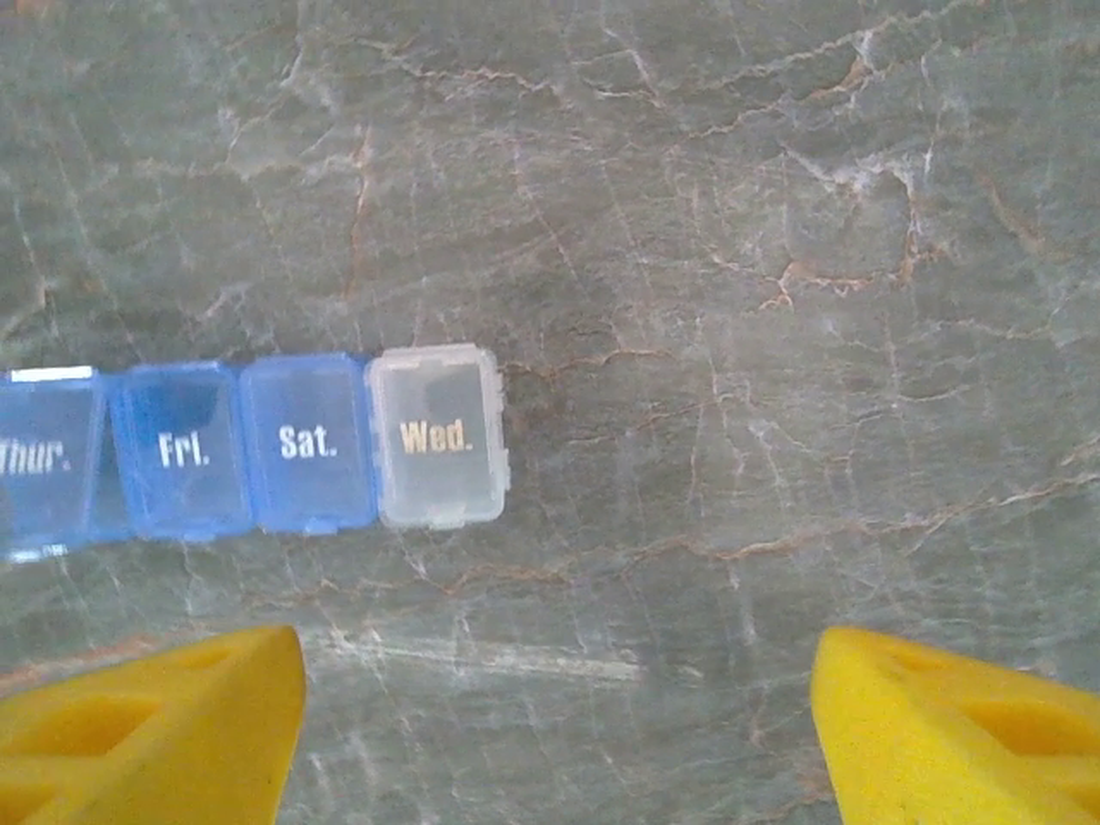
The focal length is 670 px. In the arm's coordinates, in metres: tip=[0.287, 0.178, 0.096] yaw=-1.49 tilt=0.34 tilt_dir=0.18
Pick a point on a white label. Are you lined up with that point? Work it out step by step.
White label: at (296, 442)
Going straight down, the gripper lands at: (569, 506)
Offset right in the picture ≈ -0.061 m
Offset up in the picture ≈ 0.021 m
Picture right, in the arm's axes = (cos(yaw), sin(yaw)) = (cos(-1.49), sin(-1.49)) = (0.081, -0.997)
Picture up, in the arm's axes = (-sin(yaw), cos(yaw)) = (0.997, 0.081)
Move = offset right × picture right + offset up × picture up = -0.061 × (0.081, -0.997) + 0.021 × (0.997, 0.081) = (0.016, 0.063) m
New position = tip + move = (0.287, 0.178) + (0.016, 0.063) = (0.303, 0.241) m
Length of the move = √(0.016² + 0.063²) = 0.065 m
Lined up (within 0.02 m)? 0.065 ≥ 0.02, so no
